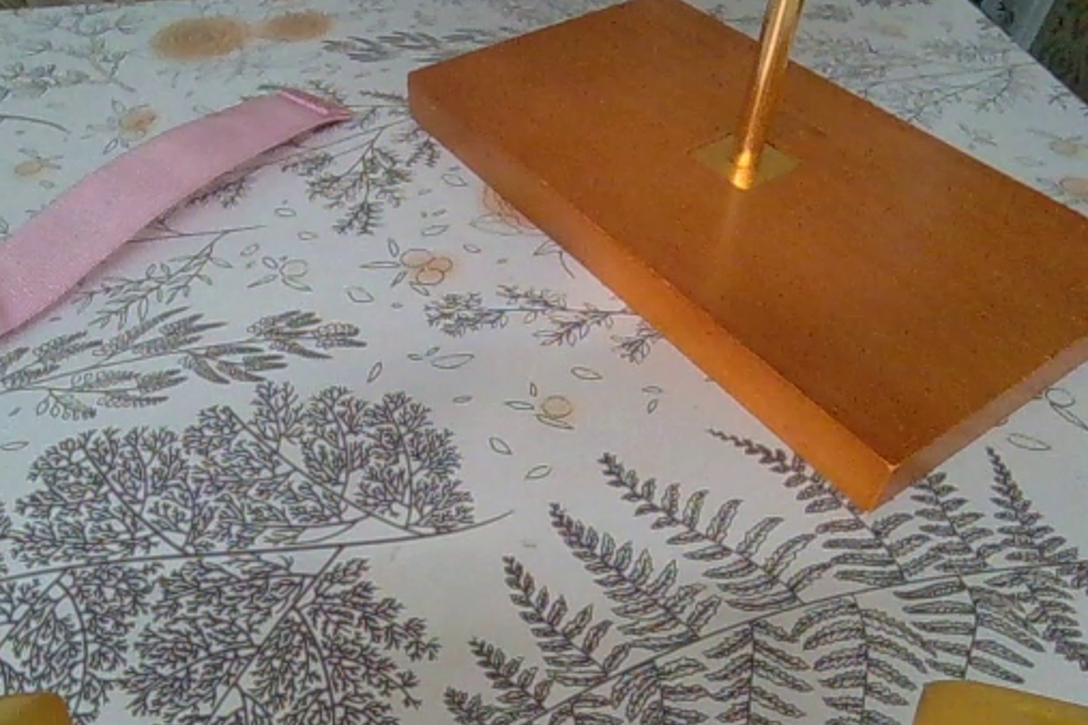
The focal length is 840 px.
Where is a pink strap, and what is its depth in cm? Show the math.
Position in the image: (3, 290)
Edge pixels: (35, 217), (78, 282)
Size in pixels = √((78 - 35)² + (282 - 217)²) = 78 px
Real size ≈ 2.3 cm
Depth = focal length · real size / size in pixels = 840 · 2.3 / 78 = 24.8 cm
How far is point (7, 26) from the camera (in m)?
0.361
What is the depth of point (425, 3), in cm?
37.1
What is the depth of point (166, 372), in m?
0.226
